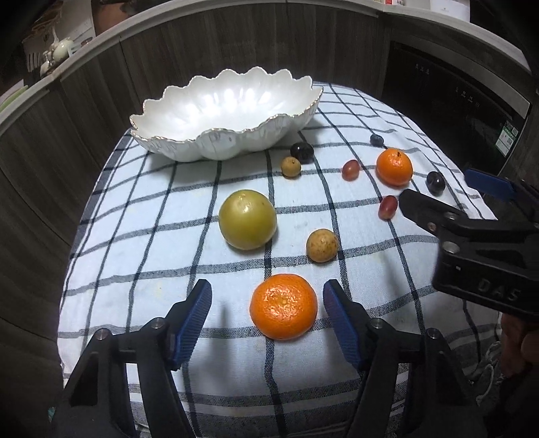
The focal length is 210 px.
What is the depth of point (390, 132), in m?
0.270
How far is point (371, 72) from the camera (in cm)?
59.0
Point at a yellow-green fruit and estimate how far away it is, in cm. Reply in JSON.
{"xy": [248, 218], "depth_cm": 15.0}
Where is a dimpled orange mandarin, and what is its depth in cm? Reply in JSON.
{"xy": [283, 308], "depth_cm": 11.5}
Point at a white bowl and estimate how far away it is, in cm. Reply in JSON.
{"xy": [225, 116], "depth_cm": 31.6}
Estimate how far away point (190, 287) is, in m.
0.159
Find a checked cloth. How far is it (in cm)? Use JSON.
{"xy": [148, 236], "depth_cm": 19.2}
